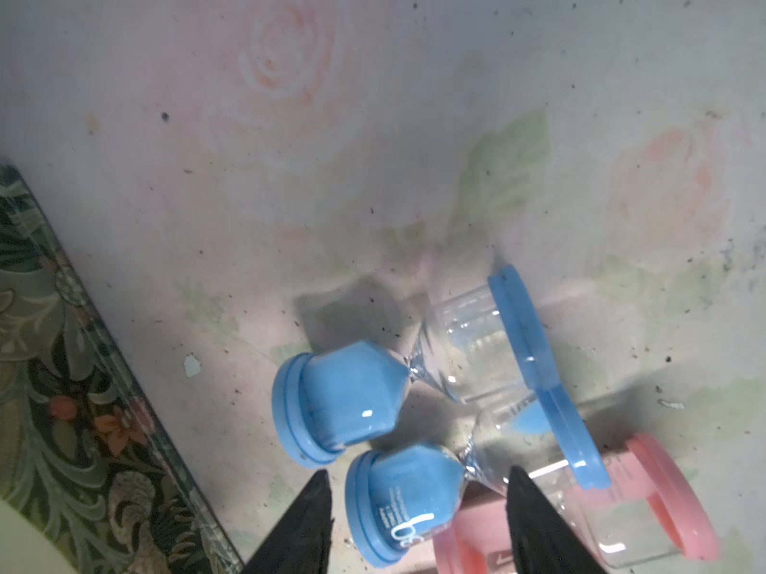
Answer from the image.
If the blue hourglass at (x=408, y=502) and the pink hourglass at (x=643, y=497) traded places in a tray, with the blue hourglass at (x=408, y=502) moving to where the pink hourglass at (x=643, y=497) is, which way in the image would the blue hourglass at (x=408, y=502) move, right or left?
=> Right.
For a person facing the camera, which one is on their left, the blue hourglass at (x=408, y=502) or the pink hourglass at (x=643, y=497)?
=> The pink hourglass.
